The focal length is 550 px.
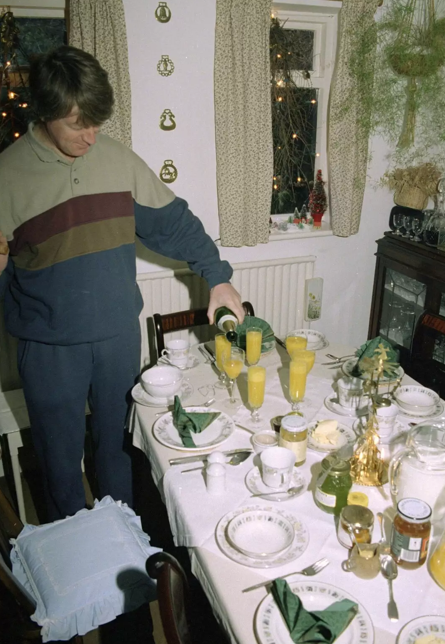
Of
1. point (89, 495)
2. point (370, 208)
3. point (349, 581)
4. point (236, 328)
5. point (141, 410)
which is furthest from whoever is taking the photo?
point (370, 208)

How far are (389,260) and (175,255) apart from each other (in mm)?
1554

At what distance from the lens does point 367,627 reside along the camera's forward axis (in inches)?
39.9

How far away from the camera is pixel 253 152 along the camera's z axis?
285 centimetres

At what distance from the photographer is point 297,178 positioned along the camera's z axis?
3.30 metres

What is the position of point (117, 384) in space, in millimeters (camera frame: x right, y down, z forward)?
(-398, 236, 2088)

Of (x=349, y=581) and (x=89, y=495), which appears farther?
(x=89, y=495)

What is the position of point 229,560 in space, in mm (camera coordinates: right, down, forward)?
(15, 515, 1188)

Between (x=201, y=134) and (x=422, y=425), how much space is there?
2.02 meters

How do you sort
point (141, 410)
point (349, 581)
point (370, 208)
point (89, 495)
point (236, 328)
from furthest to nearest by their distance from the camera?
point (370, 208)
point (89, 495)
point (236, 328)
point (141, 410)
point (349, 581)

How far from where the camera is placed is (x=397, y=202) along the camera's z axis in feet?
10.8

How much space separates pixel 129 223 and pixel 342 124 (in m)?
1.55

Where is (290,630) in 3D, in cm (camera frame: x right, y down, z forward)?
(12, 56, 99)

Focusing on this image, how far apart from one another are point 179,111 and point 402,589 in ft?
7.75

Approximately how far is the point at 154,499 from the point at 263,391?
42.6 inches

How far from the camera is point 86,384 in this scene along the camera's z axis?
80.1 inches

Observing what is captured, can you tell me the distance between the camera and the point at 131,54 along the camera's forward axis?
2598 mm

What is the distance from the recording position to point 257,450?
155cm

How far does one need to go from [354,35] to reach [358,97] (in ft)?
0.98

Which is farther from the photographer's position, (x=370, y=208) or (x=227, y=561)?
(x=370, y=208)

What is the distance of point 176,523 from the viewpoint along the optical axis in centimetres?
137

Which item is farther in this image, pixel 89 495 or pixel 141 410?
pixel 89 495

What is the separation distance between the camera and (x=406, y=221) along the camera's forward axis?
3.17 m
